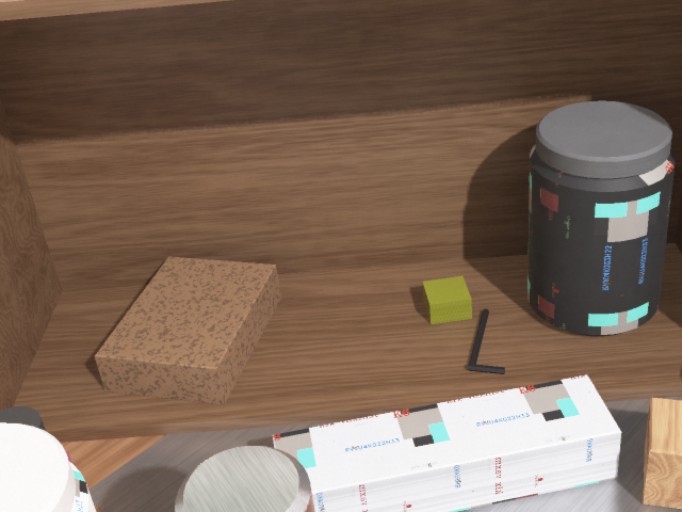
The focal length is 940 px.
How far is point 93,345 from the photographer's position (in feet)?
2.158

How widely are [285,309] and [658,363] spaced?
256mm

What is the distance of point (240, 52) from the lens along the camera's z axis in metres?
0.612

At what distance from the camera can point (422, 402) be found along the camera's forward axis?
1.889 ft

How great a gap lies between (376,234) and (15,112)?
0.865ft

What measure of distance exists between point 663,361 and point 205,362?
0.287m

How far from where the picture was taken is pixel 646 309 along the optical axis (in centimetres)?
60.2

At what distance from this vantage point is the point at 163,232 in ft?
2.258

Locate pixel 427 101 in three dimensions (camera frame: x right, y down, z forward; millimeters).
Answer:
(59, -104, 631)

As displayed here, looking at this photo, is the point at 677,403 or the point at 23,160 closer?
the point at 677,403

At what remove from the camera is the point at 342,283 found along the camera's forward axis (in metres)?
0.691

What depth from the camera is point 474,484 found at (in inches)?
19.81

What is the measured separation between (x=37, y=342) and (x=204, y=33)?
245mm

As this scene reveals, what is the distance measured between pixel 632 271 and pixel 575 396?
9.9 cm

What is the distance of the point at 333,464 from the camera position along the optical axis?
0.501 metres

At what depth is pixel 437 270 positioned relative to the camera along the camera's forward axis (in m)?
0.693

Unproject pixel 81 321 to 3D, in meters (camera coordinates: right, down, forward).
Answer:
(-0.188, 0.047, 0.683)

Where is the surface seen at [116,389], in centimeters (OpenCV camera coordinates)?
(-14.5, 8.7, 61.0)

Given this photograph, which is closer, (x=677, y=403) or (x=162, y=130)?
(x=677, y=403)

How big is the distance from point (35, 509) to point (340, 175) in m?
0.367
